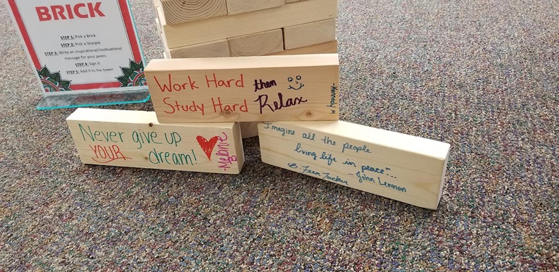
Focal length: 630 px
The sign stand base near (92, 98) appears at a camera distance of 112 centimetres.
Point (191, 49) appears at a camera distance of 91 centimetres.
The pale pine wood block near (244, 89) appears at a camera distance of 87 centimetres.
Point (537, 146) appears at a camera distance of 92 centimetres.
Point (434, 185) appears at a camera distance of 82 centimetres.
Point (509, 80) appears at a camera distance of 109 centimetres.
